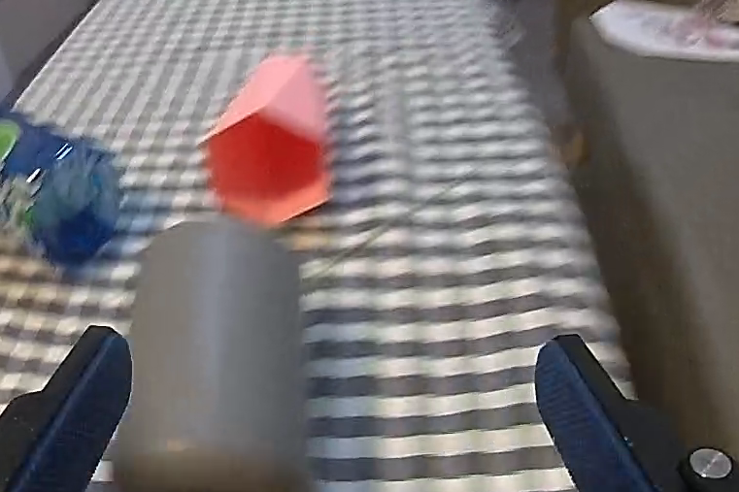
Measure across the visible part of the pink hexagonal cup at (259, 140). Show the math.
Actual span ~ 6.3 cm
Opposite edges: (202, 143), (329, 138)
Span in the image = sqrt((329 - 202)**2 + (143 - 138)**2) = 127 px
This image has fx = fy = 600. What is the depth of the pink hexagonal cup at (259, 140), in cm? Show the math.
Distance from the camera = focal length * actual span / span in the image = 600 * 6.3 / 127 = 29.8 cm
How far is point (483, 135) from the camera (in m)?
0.366
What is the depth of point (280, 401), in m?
0.179
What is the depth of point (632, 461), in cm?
7.3
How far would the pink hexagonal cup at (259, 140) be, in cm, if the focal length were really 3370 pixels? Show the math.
Distance from the camera = focal length * actual span / span in the image = 3370 * 6.3 / 127 = 167.2 cm
